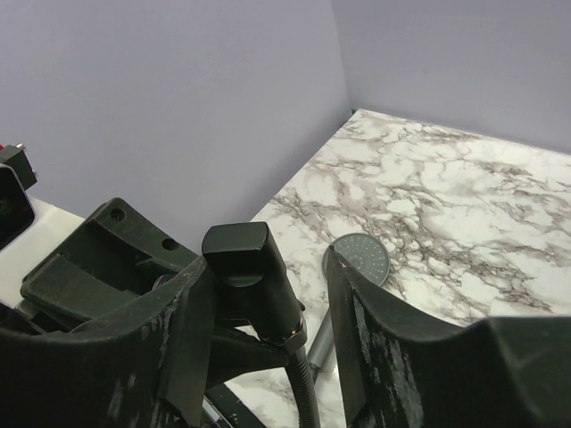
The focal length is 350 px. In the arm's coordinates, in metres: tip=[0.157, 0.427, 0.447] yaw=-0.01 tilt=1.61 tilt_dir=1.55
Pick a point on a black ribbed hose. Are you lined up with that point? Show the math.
Black ribbed hose: at (298, 372)
Where the gripper would land, going straight down: (273, 262)
Gap right in the picture ≈ -0.010 m (measured parallel to the ground, though from here the point appears right of the landing spot)
Gap up in the picture ≈ -0.020 m
Picture right, in the arm's axes = (cos(yaw), sin(yaw)) = (cos(-0.01), sin(-0.01)) = (1.000, -0.010)
Picture up, in the arm's axes = (-sin(yaw), cos(yaw)) = (0.010, 1.000)
Move = gap right × picture right + gap up × picture up = -0.010 × (1.000, -0.010) + (-0.020) × (0.010, 1.000) = (-0.010, -0.020) m
New position = tip + move = (0.157, 0.427) + (-0.010, -0.020) = (0.147, 0.407) m
Distance to move = √((-0.010)² + (-0.020)²) = 0.022 m
Lined up (within 0.02 m)? 0.022 ≥ 0.02, so no
